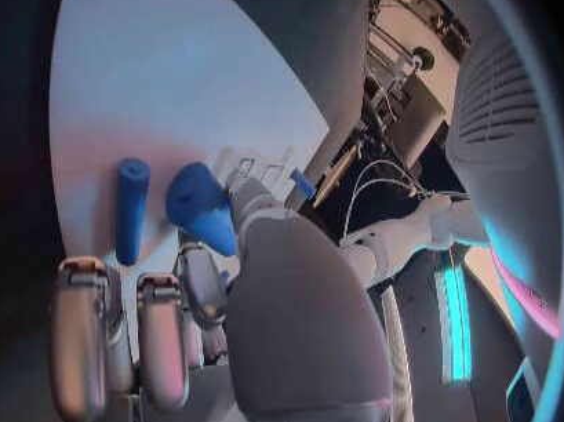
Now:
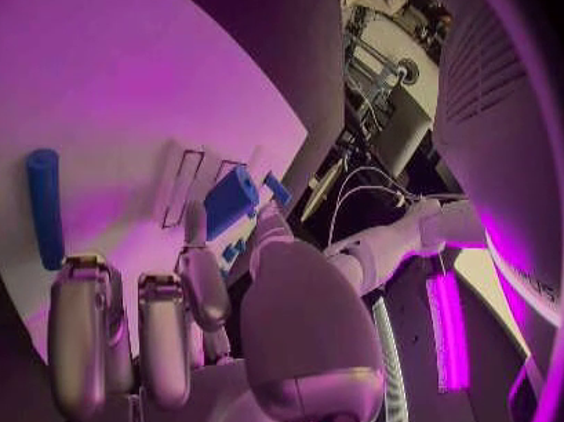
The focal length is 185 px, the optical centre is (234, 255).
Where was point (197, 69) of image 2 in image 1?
[254, 85]
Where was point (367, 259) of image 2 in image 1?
[380, 251]
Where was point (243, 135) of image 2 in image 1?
[280, 138]
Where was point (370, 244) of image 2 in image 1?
[383, 236]
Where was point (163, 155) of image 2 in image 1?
[219, 160]
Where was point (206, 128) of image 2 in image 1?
[253, 135]
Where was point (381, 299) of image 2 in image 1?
[391, 288]
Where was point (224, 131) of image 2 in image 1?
[266, 136]
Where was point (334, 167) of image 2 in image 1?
[347, 153]
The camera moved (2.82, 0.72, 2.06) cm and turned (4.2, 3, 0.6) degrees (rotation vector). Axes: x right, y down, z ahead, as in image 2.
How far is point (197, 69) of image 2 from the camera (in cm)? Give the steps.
Match in image 1: (254, 85)
Lens distortion: too large to triangulate
Estimated depth ≈ 8.8 cm
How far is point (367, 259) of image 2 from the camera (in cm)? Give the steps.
Match in image 1: (380, 251)
Lens distortion: too large to triangulate
Estimated depth ≈ 33.2 cm
